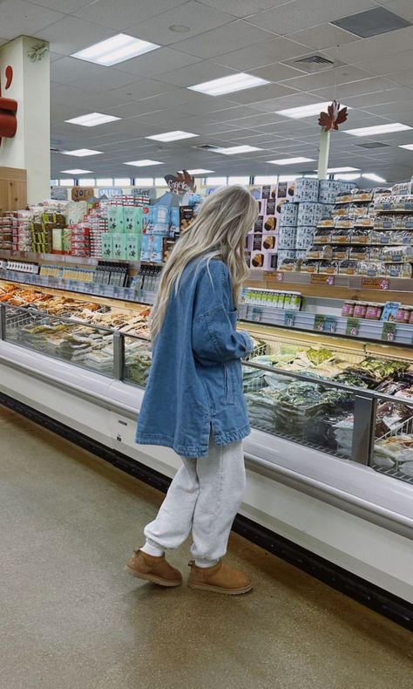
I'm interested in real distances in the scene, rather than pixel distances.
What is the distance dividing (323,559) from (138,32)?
619 cm

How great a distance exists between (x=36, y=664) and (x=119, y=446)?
1.62 m

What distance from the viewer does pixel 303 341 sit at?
3.31 meters

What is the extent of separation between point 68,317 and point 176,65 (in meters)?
4.84

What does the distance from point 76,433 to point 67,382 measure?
48 cm

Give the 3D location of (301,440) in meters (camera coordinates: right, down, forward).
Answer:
(0.43, 0.43, 2.64)

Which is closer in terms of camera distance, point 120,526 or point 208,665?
point 208,665

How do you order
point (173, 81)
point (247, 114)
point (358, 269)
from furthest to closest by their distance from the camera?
point (247, 114)
point (173, 81)
point (358, 269)

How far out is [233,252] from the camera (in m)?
2.27

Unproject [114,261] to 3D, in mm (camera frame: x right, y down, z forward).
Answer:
(-685, -620, 4363)

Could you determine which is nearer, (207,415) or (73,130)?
(207,415)

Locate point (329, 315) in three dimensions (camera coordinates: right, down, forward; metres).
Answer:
(0.59, -0.14, 2.82)

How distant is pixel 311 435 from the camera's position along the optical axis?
2.62m

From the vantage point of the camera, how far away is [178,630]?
2271 mm

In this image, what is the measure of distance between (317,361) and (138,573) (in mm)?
1383

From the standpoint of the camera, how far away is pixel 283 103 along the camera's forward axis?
9.54 meters

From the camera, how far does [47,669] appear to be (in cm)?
203

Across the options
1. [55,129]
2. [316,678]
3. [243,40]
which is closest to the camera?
[316,678]

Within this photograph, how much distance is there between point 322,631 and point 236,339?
1.19 m

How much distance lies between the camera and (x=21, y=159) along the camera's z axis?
270 inches

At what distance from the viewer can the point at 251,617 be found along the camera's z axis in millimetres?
2367

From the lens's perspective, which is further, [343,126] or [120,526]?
[343,126]

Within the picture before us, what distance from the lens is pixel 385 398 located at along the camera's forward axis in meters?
2.21
